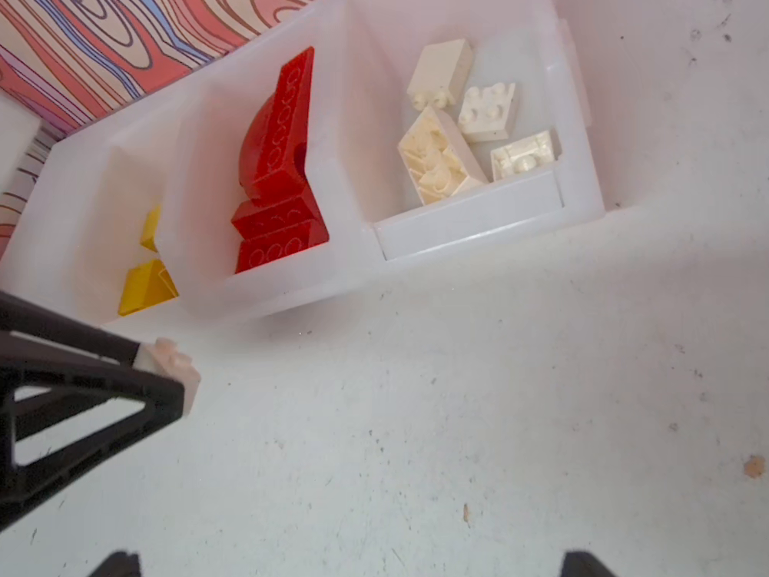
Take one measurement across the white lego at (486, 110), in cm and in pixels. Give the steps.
Physical span ≈ 3.6 cm
Edges: (483, 142), (490, 85)
Span in the image = √((490 − 483)² + (142 − 85)²) = 57 px
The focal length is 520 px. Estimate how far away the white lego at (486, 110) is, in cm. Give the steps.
Depth = focal length × physical span / span in the image = 520 × 3.6 / 57 = 32.8 cm
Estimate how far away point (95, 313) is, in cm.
40.0
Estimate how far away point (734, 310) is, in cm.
20.8
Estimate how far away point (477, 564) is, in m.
0.223
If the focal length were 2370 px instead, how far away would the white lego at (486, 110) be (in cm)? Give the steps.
Depth = focal length × physical span / span in the image = 2370 × 3.6 / 57 = 149.7 cm
